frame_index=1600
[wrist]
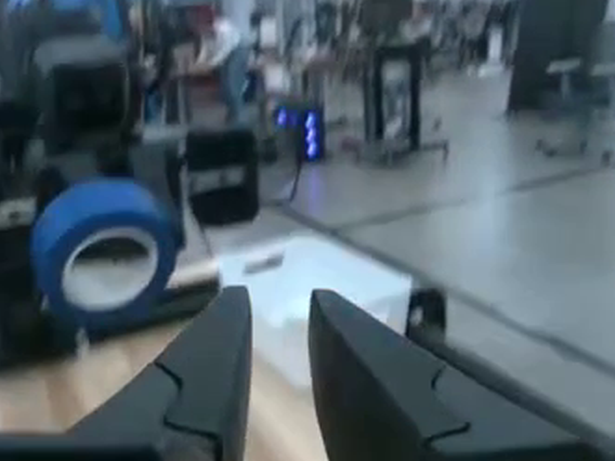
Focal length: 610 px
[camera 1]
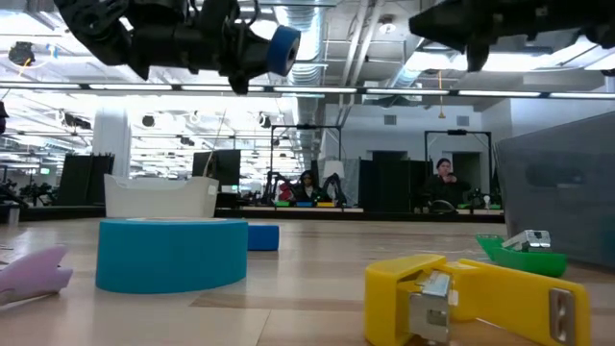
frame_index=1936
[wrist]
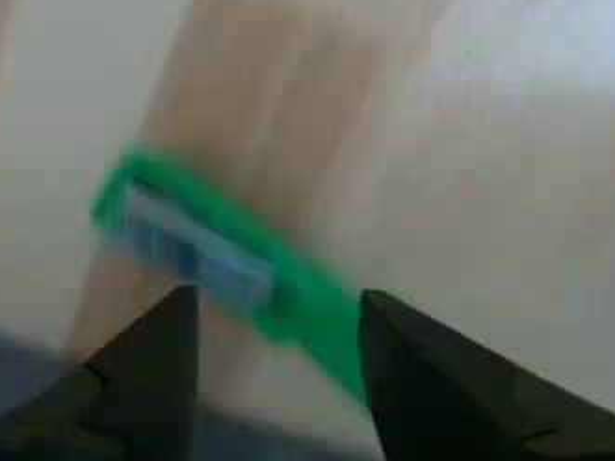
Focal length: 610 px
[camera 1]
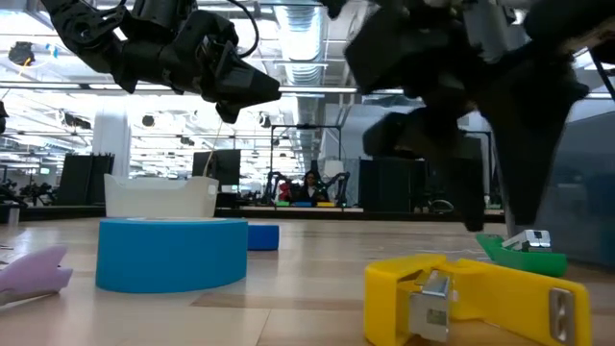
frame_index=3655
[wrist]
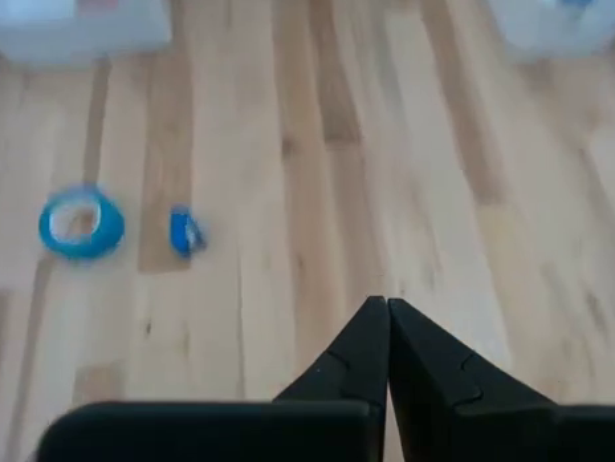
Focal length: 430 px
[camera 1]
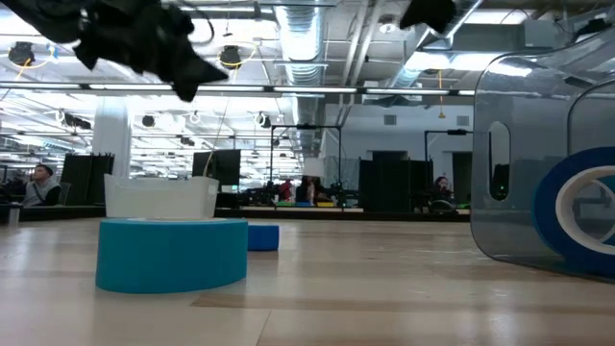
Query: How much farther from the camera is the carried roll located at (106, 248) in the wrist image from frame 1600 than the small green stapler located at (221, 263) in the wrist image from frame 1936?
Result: 5.7 in
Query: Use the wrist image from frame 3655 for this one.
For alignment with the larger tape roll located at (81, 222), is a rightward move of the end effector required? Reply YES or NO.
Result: NO
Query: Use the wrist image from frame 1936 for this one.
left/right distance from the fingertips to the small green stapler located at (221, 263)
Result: left: 0.4 in
